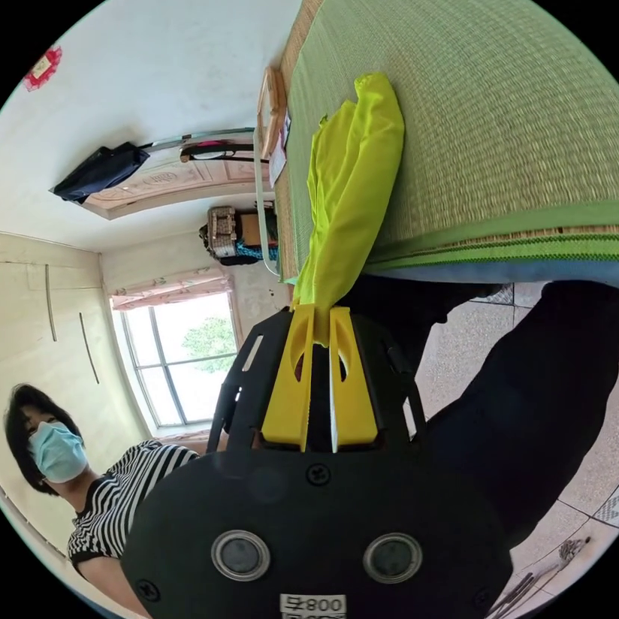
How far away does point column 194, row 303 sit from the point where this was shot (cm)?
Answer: 333.6 cm
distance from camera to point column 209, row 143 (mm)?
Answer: 1158 mm
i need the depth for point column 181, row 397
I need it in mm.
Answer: 3579 mm
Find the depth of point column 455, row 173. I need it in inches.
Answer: 5.7 in
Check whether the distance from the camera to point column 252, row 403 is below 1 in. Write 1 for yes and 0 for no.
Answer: 0
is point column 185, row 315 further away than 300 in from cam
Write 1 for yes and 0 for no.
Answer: 0
